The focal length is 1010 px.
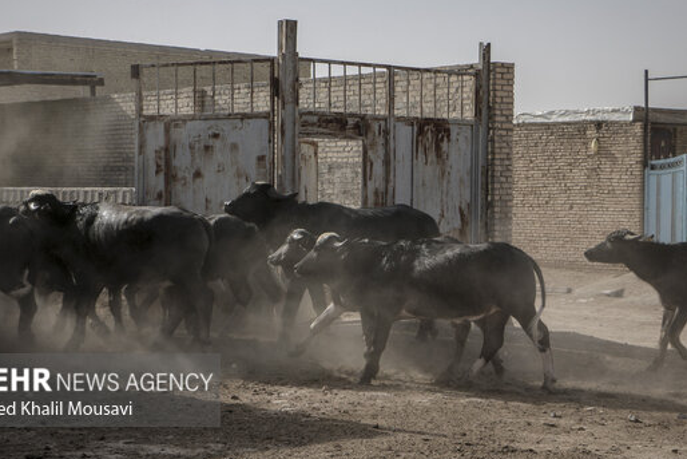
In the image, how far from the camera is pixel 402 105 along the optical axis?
1816 cm

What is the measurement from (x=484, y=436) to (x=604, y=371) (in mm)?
3476

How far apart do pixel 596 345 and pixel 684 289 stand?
175cm

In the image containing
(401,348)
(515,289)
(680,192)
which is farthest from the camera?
(680,192)

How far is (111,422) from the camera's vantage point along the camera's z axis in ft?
23.4

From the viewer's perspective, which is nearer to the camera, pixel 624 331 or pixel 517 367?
pixel 517 367

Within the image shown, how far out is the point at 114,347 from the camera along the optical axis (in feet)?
34.4

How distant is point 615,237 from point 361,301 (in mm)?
3230

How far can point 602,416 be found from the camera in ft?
25.4

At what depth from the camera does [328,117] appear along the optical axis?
12919 mm

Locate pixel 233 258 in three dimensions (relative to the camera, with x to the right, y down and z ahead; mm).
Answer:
(-1222, 326, 11205)

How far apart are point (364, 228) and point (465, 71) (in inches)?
156

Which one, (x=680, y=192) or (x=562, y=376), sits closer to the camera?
(x=562, y=376)

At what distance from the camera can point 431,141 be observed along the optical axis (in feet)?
46.0

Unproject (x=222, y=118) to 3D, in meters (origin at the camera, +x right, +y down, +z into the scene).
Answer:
(-1.56, -1.43, 13.01)

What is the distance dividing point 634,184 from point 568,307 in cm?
523

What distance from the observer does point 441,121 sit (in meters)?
14.1

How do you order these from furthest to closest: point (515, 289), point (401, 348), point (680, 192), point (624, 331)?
point (680, 192)
point (624, 331)
point (401, 348)
point (515, 289)

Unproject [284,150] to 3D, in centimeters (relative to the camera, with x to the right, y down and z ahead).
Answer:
(-74, -98, 1251)

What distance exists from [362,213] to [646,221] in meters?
10.3

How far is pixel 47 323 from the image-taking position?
11.7 meters

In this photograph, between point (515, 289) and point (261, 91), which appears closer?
point (515, 289)

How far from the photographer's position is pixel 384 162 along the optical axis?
13.5 meters
